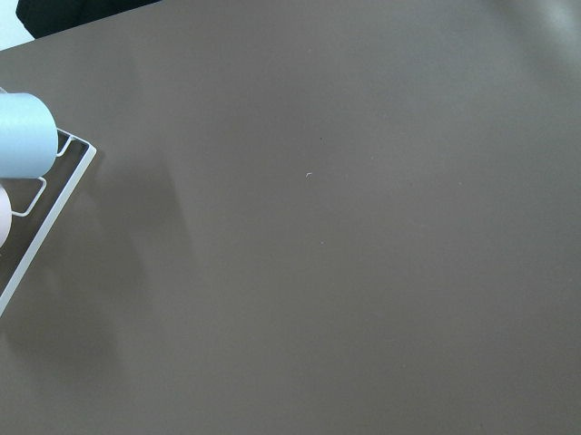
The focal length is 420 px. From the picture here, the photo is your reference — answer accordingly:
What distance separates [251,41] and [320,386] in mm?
405

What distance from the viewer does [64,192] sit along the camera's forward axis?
46.5 centimetres

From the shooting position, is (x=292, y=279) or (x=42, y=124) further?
(x=292, y=279)

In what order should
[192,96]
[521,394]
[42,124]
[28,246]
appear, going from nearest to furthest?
[42,124], [521,394], [28,246], [192,96]

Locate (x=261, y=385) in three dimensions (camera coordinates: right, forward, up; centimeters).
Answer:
(-2.9, 41.5, -16.3)

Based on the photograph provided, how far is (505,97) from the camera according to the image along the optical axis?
1.615ft

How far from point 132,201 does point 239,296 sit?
0.16 meters

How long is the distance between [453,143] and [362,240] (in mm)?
155

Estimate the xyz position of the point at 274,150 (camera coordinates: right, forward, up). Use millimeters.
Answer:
(-19, 480, 79)

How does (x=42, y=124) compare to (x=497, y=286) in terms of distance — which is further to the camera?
(x=497, y=286)

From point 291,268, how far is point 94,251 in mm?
213

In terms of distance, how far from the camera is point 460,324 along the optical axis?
0.43 metres

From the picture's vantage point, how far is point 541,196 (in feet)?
1.51

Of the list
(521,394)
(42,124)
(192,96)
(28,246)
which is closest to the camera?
(42,124)

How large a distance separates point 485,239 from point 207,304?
11.83 inches

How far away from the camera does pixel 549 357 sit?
416 millimetres

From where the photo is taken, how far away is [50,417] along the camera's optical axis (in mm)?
412

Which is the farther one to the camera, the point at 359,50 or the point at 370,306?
the point at 359,50

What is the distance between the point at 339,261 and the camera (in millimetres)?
446

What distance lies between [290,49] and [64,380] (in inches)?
17.43

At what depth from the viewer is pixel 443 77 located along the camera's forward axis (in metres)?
0.50

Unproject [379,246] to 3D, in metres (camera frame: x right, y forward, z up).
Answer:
(0.095, 0.449, -0.028)

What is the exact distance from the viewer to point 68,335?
43.2 cm
